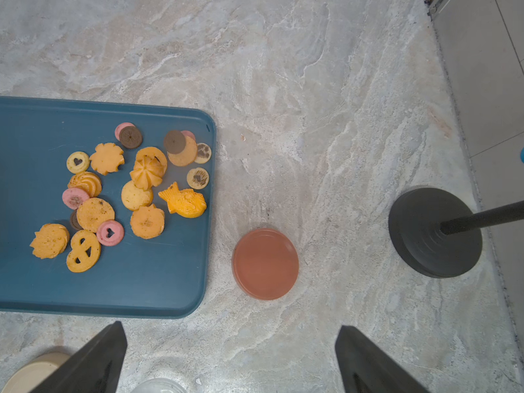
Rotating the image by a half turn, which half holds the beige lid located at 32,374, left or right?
Right.
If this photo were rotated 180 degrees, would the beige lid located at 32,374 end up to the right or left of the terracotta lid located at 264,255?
Right.
